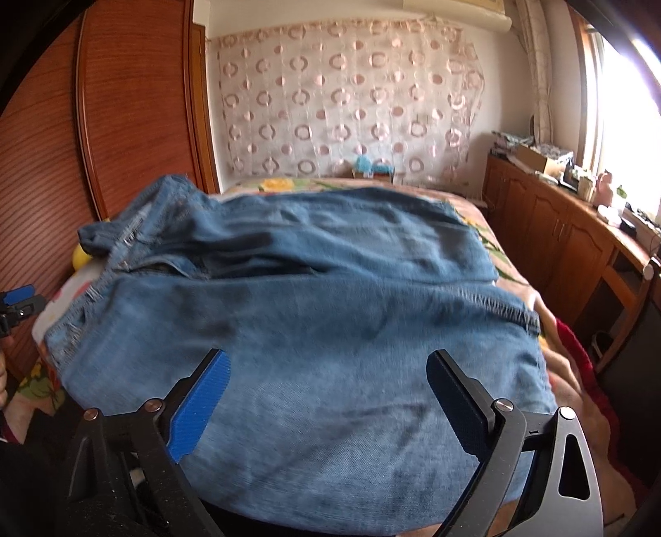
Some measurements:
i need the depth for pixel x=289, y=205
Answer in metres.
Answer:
approximately 0.380 m
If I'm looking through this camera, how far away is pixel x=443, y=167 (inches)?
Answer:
approximately 70.4 in
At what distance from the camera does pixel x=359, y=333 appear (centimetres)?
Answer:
approximately 20.1 cm
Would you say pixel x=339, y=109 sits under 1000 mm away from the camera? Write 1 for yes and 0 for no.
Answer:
0
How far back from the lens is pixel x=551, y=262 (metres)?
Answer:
approximately 1.004 m
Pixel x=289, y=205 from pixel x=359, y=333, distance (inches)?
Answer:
approximately 9.9 in
